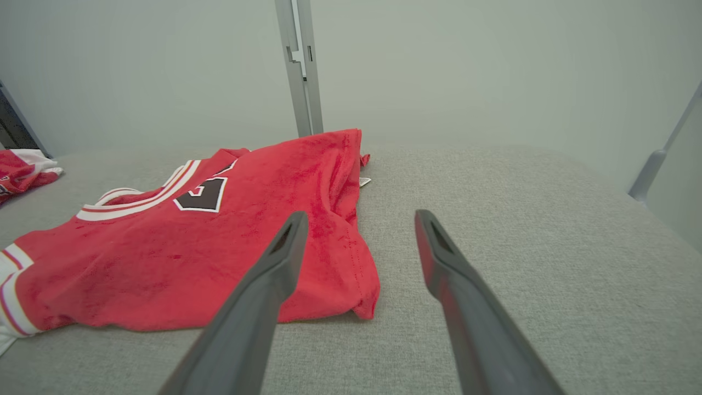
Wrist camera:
depth offset the spot at [533, 96] relative to the spot at [244, 219] (m): 0.418
camera-to-spot at [393, 182] distance (m): 0.353
closer: the spot at [170, 169] or the spot at [329, 138]: spot at [329, 138]
the spot at [433, 203] depth (from camera) (m): 0.313
depth to the spot at [358, 100] (m): 0.722
